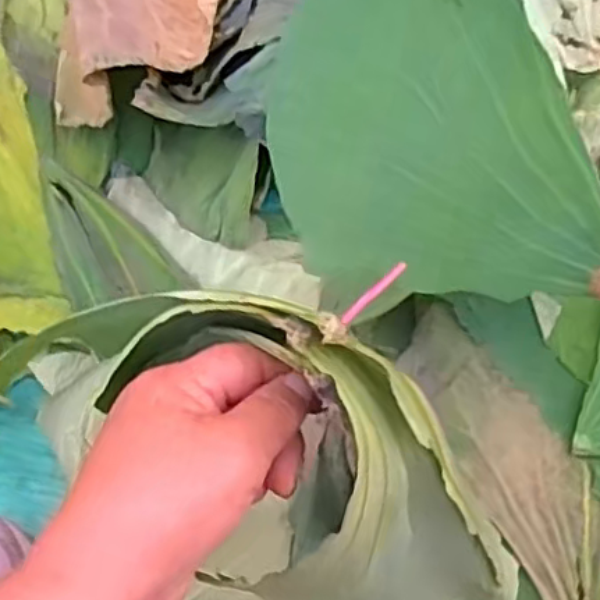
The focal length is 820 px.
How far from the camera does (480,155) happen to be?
1.339 ft

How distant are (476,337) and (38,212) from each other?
1.381 feet

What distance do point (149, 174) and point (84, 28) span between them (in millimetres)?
153

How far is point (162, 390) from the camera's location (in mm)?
273

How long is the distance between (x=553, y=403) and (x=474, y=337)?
3.52 inches

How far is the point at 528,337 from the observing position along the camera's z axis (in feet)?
2.291

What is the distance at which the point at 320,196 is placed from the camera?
536 mm

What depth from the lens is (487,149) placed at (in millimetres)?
405

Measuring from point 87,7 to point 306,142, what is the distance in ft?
1.313

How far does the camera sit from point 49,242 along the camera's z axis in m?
0.759

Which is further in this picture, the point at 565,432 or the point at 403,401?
the point at 565,432

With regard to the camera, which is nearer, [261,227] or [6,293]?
[6,293]

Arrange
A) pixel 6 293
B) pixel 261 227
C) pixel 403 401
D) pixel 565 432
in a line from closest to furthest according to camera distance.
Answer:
pixel 403 401 < pixel 565 432 < pixel 6 293 < pixel 261 227

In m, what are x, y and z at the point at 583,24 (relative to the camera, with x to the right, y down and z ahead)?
(0.259, -0.251, 0.766)

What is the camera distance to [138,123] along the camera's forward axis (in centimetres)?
85.2

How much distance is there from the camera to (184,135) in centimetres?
85.7

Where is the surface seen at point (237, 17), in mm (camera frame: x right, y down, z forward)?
(-62, -278, 812)

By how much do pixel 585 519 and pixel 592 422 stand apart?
0.248ft

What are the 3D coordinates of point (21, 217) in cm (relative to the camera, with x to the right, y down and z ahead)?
(-26.0, -7.6, 75.3)

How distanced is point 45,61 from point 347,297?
16.11 inches

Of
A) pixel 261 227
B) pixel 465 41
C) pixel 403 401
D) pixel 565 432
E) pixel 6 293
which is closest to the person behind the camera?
pixel 403 401

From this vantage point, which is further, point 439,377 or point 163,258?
point 163,258

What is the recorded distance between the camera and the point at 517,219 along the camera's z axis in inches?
15.47
